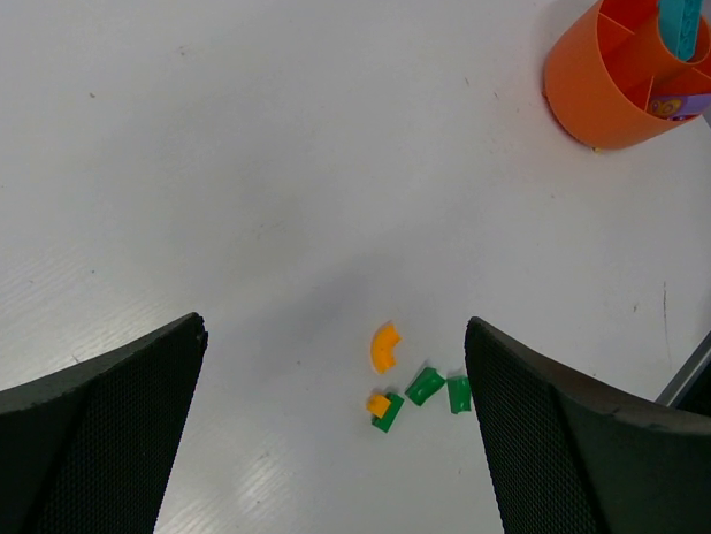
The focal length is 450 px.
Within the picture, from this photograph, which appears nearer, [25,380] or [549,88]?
[25,380]

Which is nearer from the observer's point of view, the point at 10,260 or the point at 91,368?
the point at 91,368

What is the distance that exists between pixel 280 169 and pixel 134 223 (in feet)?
0.417

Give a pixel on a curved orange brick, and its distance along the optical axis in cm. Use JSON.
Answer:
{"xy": [383, 346], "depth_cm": 39.4}

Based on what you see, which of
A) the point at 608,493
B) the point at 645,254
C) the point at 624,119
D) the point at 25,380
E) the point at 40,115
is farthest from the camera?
the point at 645,254

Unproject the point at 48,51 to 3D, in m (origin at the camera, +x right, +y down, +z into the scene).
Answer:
(-0.241, -0.170, 0.348)

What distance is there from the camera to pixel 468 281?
43.6 centimetres

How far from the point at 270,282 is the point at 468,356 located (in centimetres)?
25.6

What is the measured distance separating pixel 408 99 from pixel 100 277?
320 mm

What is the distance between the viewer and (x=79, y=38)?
0.356 meters

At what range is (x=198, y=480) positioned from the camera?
338 mm

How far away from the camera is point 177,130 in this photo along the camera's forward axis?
37.0 centimetres

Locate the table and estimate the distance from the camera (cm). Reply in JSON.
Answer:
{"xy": [214, 162], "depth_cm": 37.6}

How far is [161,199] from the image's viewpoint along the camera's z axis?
1.176 feet

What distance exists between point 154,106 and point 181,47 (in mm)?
59

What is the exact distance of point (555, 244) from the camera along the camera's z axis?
47.6cm

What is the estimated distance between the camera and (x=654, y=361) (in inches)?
19.56

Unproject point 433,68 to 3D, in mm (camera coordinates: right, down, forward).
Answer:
(79, -203, 459)

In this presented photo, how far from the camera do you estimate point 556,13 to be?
525 millimetres
